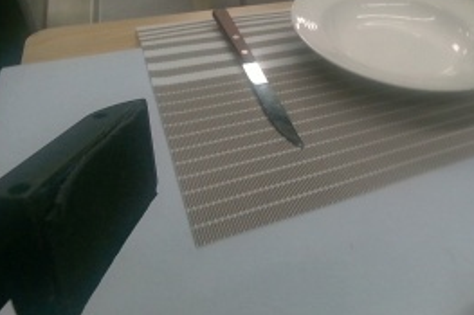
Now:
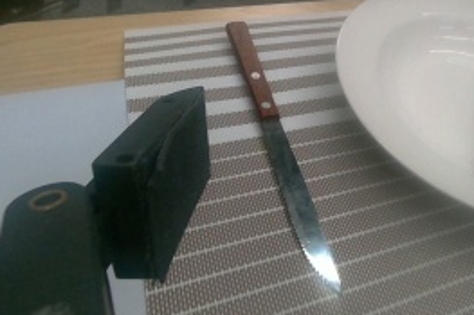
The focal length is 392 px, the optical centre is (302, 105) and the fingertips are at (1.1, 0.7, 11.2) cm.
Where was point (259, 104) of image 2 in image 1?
[240, 52]
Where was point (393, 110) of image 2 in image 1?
[338, 45]
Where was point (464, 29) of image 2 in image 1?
[390, 0]
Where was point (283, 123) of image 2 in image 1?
[259, 64]
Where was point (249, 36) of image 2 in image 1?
[230, 17]
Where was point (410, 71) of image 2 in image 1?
[351, 28]
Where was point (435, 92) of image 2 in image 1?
[370, 40]
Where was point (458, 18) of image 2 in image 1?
out of view
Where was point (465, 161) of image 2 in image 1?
[390, 68]
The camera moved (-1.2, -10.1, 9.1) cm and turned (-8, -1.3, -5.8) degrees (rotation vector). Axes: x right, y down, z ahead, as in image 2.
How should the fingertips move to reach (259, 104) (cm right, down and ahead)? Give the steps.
In image 1: (240, 52)
Lens distortion: small
Corrected for the turn = (240, 52) rotated by (8, 1.3, 5.8) degrees = (256, -11)
Disparity in y = -11 − 104 = -115 px
Pixels from centre = -11 − 105 = -116 px
Depth = (focal length × move down − pixels from centre × move ahead) / disparity = (392 × (-10.1) − (-116) × 9.1) / (-115) = (-3959.2 − (-1055.6)) / (-115) = -2903.6 / (-115) = 25.2 cm
Right of the camera = (x − centre x) × depth / focal length = (259 − 302) × 25.2 / 392 = -2.8 cm
Down from the camera = (y − centre y) × depth / focal length = (104 − 105) × 25.2 / 392 = -0.1 cm
Offset = (right, down, depth) − fingertips = (-2.8, -0.1, 25.2) − (1.1, 0.7, 11.2) = (-3.9, -0.8, 14.0) cm
Between the fingers? no
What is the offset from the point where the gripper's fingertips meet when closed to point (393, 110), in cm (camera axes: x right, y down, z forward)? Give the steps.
In image 1: (338, 45)
Lens distortion: small
Corrected for the turn = (338, 45) rotated by (8, 1.3, 5.8) degrees = (357, -8)
Disparity in y = -8 − 110 = -118 px
Pixels from centre = -8 − 105 = -113 px
Depth = (focal length × move down − pixels from centre × move ahead) / disparity = (392 × (-10.1) − (-113) × 9.1) / (-118) = (-3959.2 − (-1028.3)) / (-118) = -2930.9 / (-118) = 24.8 cm
Right of the camera = (x − centre x) × depth / focal length = (393 − 302) × 24.8 / 392 = 5.8 cm
Down from the camera = (y − centre y) × depth / focal length = (110 − 105) × 24.8 / 392 = 0.3 cm
Offset = (right, down, depth) − fingertips = (5.8, 0.3, 24.8) − (1.1, 0.7, 11.2) = (4.7, -0.4, 13.6) cm
Between the fingers? no
